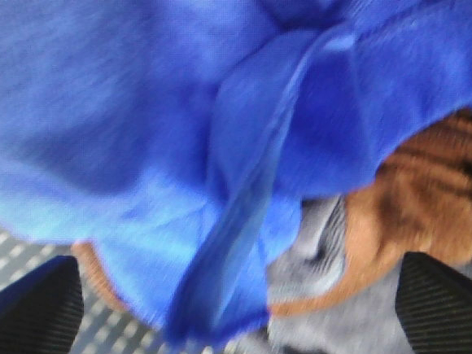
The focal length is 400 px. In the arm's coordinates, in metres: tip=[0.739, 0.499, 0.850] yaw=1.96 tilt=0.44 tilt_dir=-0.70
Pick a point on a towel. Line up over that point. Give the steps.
Towel: pixel (143, 122)
Spot straight below the gripper: (239, 283)
Error right in the image ~ -0.047 m
Error up in the image ~ 0.032 m
Image right, in the arm's axes = (cos(yaw), sin(yaw)) = (cos(1.96), sin(1.96)) = (-0.379, 0.925)
Image up, in the arm's axes = (-sin(yaw), cos(yaw)) = (-0.925, -0.379)
Move = error right * image right + error up * image up = -0.047 * (-0.379, 0.925) + 0.032 * (-0.925, -0.379) = (-0.012, -0.056) m
Goal = tip + move = (0.739, 0.499) + (-0.012, -0.056) = (0.727, 0.443) m
Length of the move = sqrt((-0.012)**2 + (-0.056)**2) = 0.057 m
Lined up before moving (within 0.02 m)? 0.057 >= 0.02, so no
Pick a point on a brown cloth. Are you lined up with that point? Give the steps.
Brown cloth: pixel (424, 203)
Spot straight below the gripper: (239, 283)
Error right in the image ~ 0.051 m
Error up in the image ~ 0.000 m
Image right, in the arm's axes = (cos(yaw), sin(yaw)) = (cos(1.96), sin(1.96)) = (-0.379, 0.925)
Image up, in the arm's axes = (-sin(yaw), cos(yaw)) = (-0.925, -0.379)
Move = error right * image right + error up * image up = 0.051 * (-0.379, 0.925) + 0.000 * (-0.925, -0.379) = (-0.019, 0.047) m
Goal = tip + move = (0.739, 0.499) + (-0.019, 0.047) = (0.720, 0.546) m
Length of the move = sqrt((-0.019)**2 + 0.047**2) = 0.051 m
Lined up (within 0.02 m)? 0.051 >= 0.02, so no
